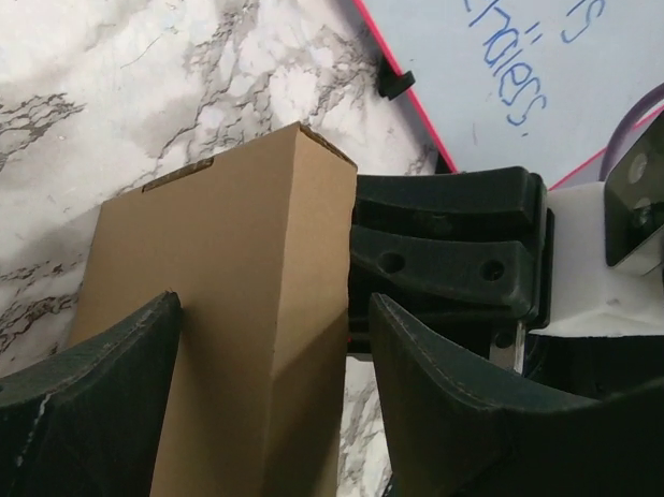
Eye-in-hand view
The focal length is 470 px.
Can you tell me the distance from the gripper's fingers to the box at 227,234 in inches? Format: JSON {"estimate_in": 1.0}
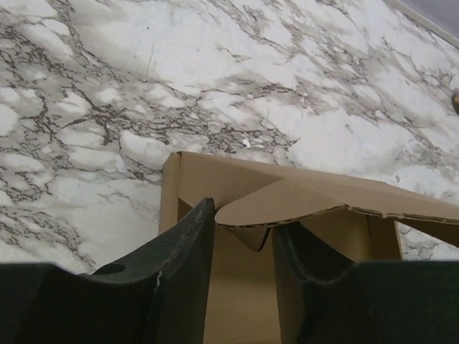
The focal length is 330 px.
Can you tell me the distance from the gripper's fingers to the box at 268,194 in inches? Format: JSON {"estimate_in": 1.2}
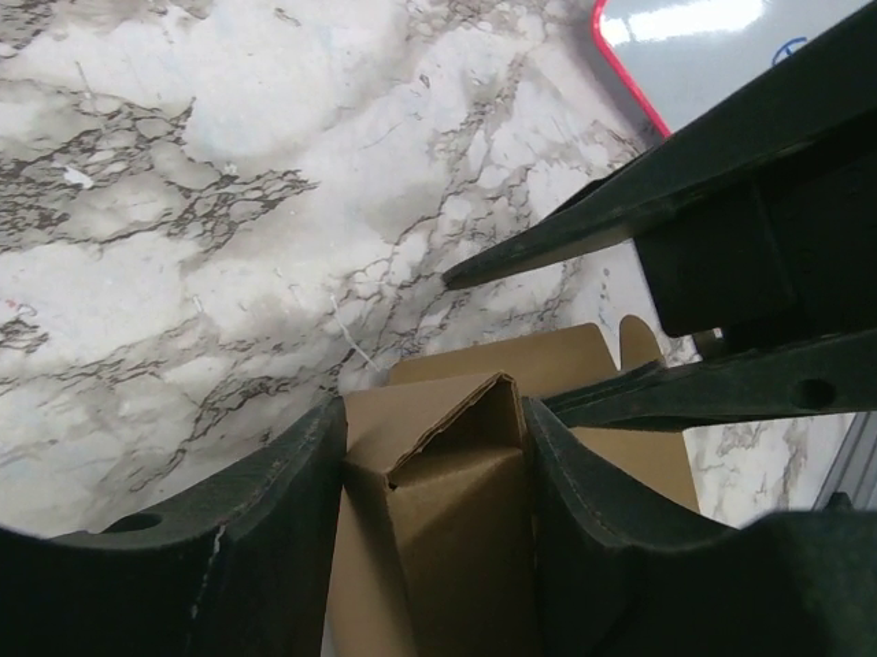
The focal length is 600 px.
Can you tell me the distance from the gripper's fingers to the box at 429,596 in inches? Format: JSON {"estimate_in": 1.8}
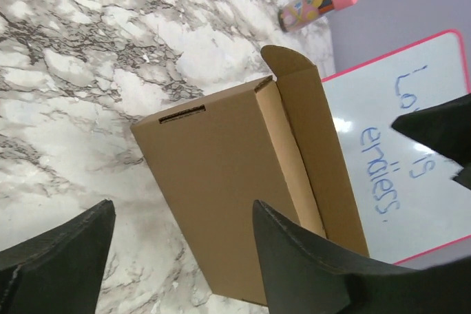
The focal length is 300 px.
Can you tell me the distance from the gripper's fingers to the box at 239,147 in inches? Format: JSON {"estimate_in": 3.0}
